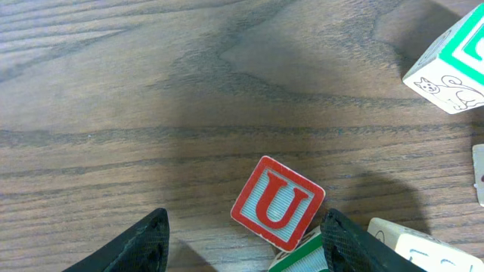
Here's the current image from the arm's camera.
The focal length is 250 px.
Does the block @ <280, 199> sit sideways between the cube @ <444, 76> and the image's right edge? no
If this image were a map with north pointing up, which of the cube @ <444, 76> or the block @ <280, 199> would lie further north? the cube
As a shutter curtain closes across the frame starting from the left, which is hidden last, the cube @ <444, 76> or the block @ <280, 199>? the cube
